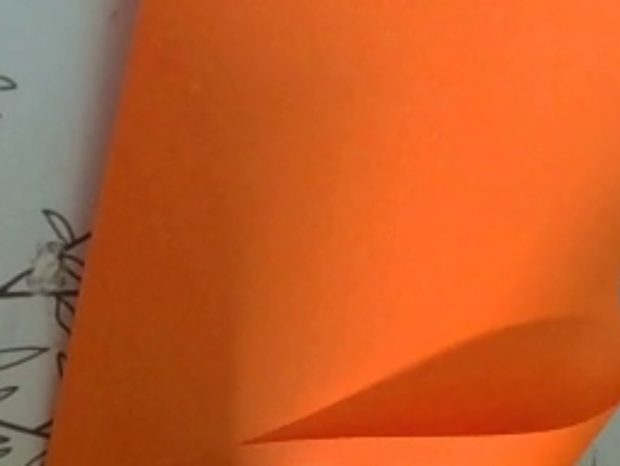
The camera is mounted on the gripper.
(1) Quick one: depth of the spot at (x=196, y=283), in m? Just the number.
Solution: 0.087
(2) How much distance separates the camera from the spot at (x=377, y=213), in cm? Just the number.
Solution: 10.2
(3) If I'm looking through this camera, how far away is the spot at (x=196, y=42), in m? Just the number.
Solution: 0.077
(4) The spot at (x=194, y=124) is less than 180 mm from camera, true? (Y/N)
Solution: Y.
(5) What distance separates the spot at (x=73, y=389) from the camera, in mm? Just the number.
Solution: 81
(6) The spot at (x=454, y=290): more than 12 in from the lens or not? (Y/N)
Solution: N.
